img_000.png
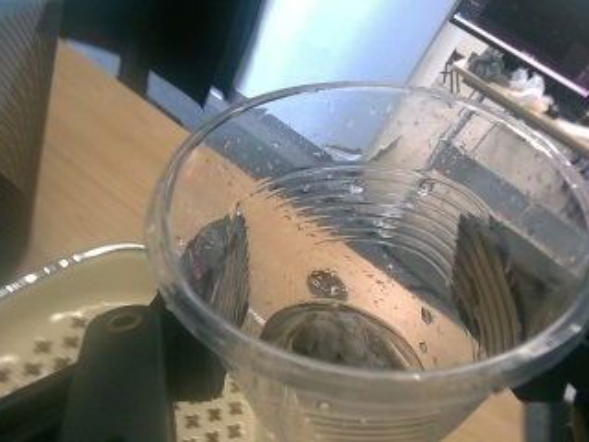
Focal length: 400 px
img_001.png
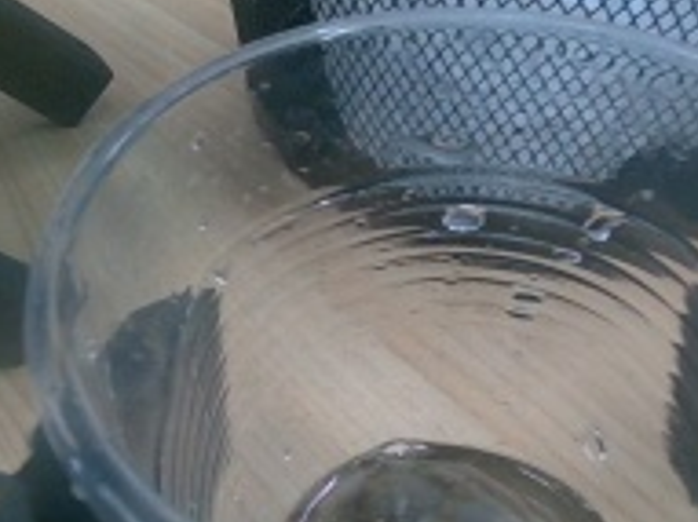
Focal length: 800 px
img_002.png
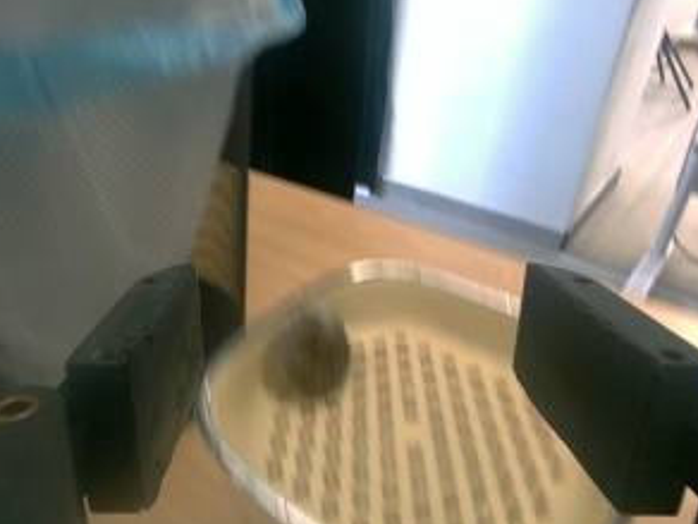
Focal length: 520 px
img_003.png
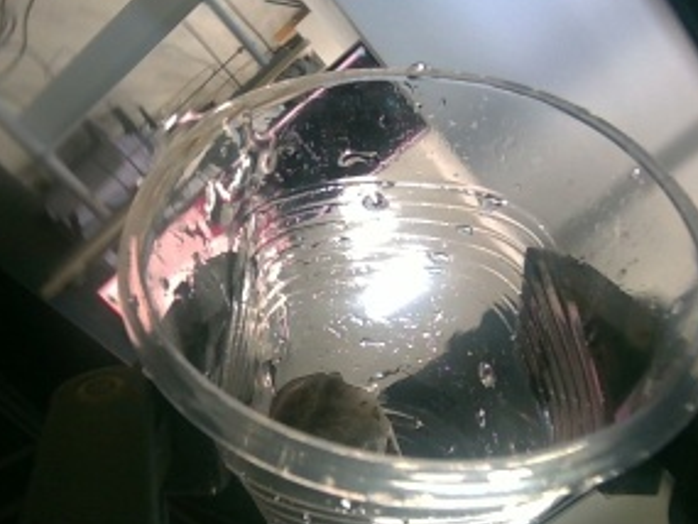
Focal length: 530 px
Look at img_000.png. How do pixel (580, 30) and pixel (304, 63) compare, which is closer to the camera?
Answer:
Pixel (580, 30) is nearer the lens.
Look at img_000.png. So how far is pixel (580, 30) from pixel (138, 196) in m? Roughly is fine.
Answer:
Best guess: 1.7 m.
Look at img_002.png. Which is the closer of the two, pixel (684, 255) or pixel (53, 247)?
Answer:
It looks like pixel (53, 247) is nearer.
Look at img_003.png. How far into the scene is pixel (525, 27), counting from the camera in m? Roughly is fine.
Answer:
1.5 m or so.
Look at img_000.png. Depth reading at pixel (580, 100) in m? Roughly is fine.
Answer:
I'd say 1.4 m.
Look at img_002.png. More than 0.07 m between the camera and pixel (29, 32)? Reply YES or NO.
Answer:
YES
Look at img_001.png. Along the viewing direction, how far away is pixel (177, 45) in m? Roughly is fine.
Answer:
Somewhere near 0.3 m.
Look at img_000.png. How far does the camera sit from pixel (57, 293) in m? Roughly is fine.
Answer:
That's 0.2 m.
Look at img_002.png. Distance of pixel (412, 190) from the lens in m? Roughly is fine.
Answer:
That's 2.0 m.
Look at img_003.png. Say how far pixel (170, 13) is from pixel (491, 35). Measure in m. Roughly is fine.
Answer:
The distance is about 1.0 m.
